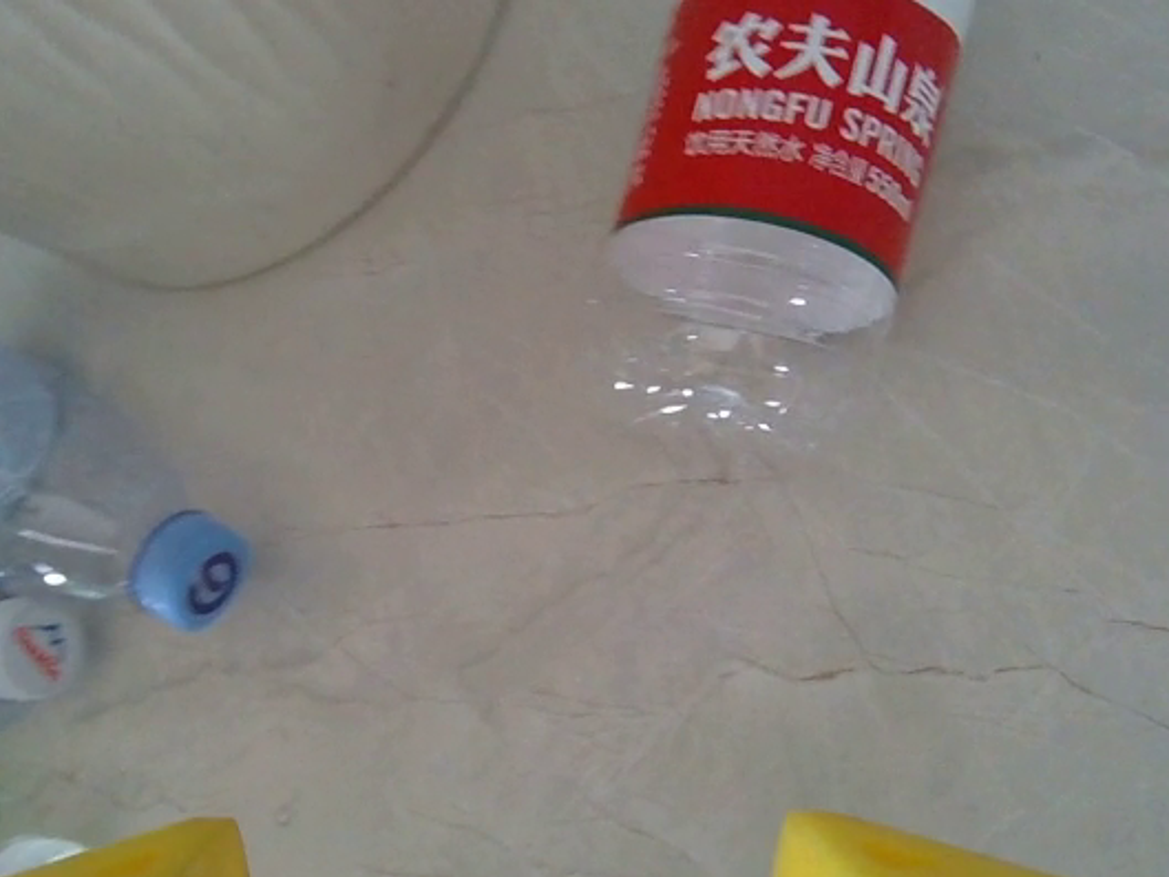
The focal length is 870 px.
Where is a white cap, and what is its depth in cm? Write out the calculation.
Pixel: (18, 648)
Edge pixels: (22, 597), (22, 701)
Size in pixels = 701 − 597 = 104 px
True size ≈ 3.2 cm
Distance = focal length × true size ÷ size in pixels = 870 × 3.2 ÷ 104 = 26.8 cm
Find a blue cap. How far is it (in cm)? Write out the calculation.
Pixel: (191, 571)
Edge pixels: (157, 615), (220, 520)
Size in pixels = √((220 − 157)² + (615 − 520)²) = 114 px
True size ≈ 3.1 cm
Distance = focal length × true size ÷ size in pixels = 870 × 3.1 ÷ 114 = 23.7 cm
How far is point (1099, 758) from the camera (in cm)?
18.4
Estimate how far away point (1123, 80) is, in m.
0.198
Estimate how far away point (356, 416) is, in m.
0.266
